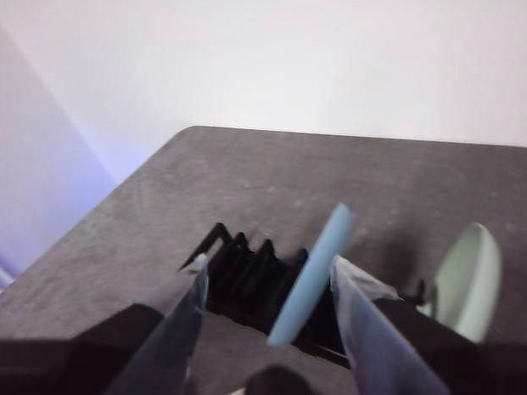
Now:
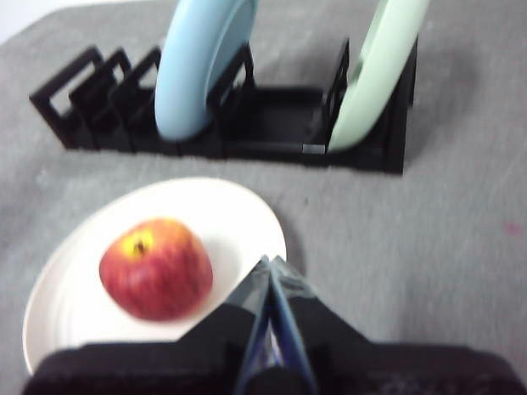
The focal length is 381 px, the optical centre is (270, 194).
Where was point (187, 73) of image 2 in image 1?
[293, 328]
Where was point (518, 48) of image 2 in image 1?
out of view
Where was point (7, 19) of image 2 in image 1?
[146, 126]
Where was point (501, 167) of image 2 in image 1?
out of view
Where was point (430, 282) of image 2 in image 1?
out of view
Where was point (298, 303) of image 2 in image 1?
on the gripper
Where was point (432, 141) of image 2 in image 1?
hidden
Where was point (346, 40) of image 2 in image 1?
[423, 281]
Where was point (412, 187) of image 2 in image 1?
out of view
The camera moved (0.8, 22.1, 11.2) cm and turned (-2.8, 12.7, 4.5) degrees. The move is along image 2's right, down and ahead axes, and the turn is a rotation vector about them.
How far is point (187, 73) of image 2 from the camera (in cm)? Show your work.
Match in image 1: (293, 328)
Lens distortion: small
With the camera's turn undone = (293, 328) rotated by (2.8, -12.7, -4.5) degrees = (218, 310)
Disparity in y = 310 - 73 = 237 px
Pixels from centre = 310 - 194 = 116 px
Depth = (focal length × move down - pixels from centre × move ahead) / disparity = (381 × 22.1 - 116 × 11.2) / 237 = (8420.1 - 1299.2) / 237 = 7120.9 / 237 = 30.0 cm
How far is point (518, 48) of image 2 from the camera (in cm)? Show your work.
Match in image 1: out of view, so can't triangulate
Depth ≈ 43.2 cm
